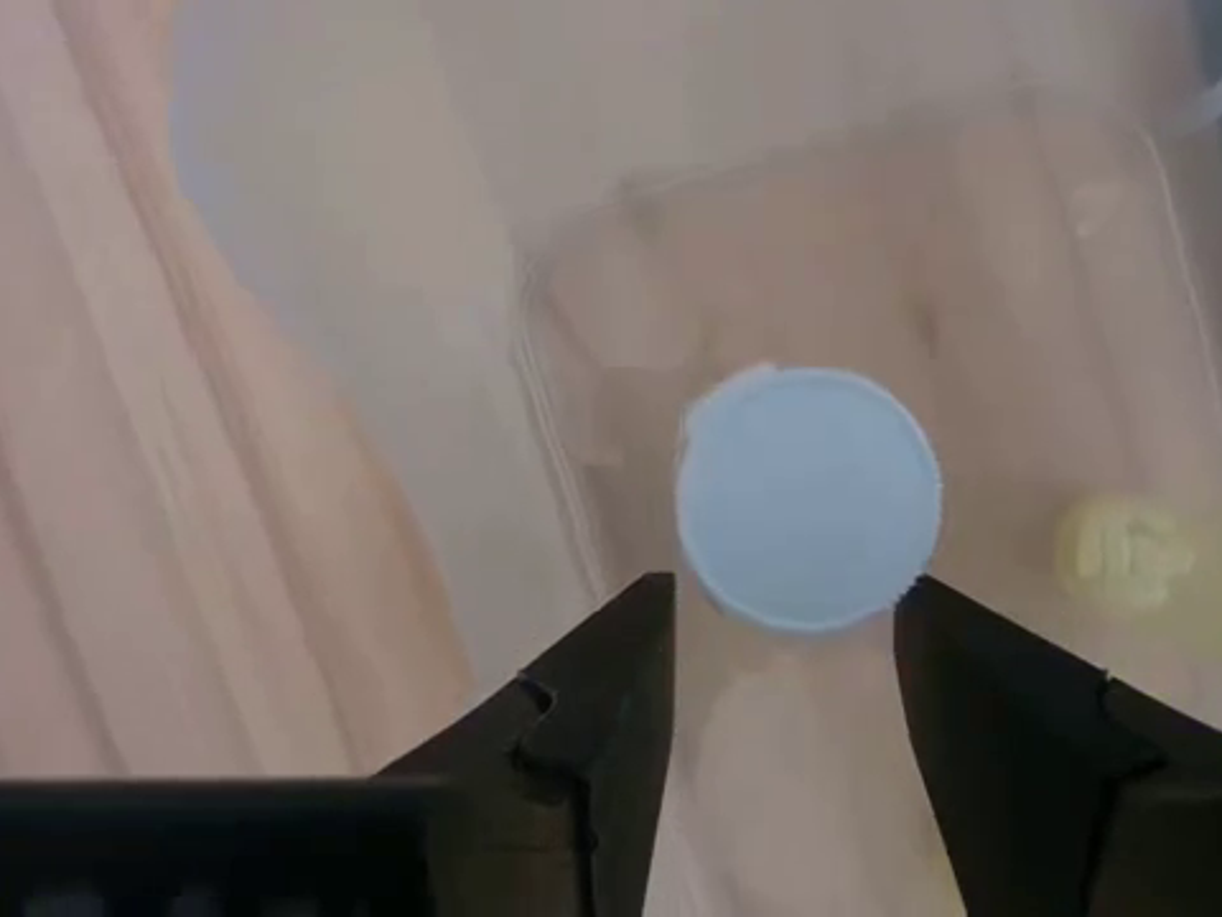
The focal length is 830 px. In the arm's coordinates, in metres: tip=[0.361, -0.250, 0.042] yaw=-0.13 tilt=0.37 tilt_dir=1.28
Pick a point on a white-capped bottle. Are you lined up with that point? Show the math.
White-capped bottle: at (813, 497)
Where the gripper would land: (797, 601)
Gap right in the image ≈ -0.003 m
Gap up in the image ≈ 0.015 m
Image right, in the arm's axes = (cos(yaw), sin(yaw)) = (cos(-0.13), sin(-0.13)) = (0.992, -0.130)
Image up, in the arm's axes = (-sin(yaw), cos(yaw)) = (0.130, 0.992)
Move = gap right × image right + gap up × image up = -0.003 × (0.992, -0.130) + 0.015 × (0.130, 0.992) = (-0.001, 0.015) m
New position = tip + move = (0.361, -0.250) + (-0.001, 0.015) = (0.360, -0.235) m
Distance to move = √((-0.001)² + 0.015²) = 0.015 m
Lined up (within 0.02 m)? 0.015 < 0.02, so yes
